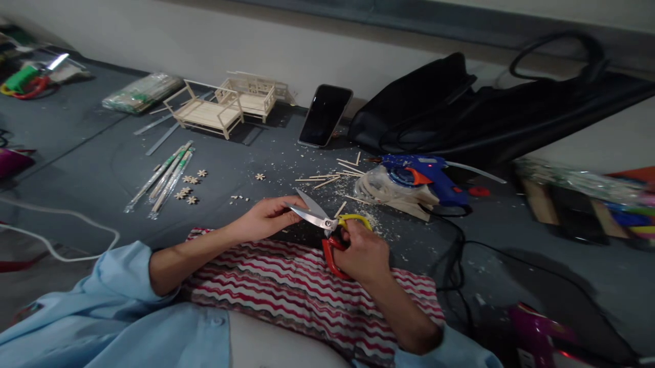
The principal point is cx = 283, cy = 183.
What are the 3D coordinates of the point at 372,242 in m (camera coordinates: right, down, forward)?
(0.128, 0.112, 0.232)

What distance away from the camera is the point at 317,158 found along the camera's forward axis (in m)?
0.40

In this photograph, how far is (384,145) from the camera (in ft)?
1.23

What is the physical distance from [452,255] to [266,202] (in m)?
0.39

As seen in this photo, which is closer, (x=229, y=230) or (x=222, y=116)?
(x=229, y=230)

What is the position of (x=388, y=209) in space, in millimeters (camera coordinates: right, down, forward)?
(225, 74, 345)

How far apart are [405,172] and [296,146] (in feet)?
0.82

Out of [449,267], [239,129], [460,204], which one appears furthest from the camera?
[239,129]

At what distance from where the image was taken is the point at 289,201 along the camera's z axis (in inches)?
9.15

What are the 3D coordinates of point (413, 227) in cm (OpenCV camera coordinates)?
(26.7, 12.0, 33.2)

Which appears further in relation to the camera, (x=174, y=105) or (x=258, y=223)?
(x=174, y=105)

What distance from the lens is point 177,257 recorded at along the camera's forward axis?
0.22 m

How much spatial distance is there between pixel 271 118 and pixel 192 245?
455 millimetres

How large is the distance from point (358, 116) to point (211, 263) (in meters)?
0.52

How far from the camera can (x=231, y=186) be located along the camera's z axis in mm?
351

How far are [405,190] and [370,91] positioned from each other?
31.1 cm

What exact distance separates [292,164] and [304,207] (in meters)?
0.19

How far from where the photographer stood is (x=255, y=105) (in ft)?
1.45

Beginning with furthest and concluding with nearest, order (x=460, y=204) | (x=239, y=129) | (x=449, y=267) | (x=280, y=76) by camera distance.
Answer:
(x=280, y=76)
(x=239, y=129)
(x=449, y=267)
(x=460, y=204)

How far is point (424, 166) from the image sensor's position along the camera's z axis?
0.786 ft

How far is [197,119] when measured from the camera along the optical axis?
1.295 ft

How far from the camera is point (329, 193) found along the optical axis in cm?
35.4

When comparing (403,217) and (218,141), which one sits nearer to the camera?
(403,217)
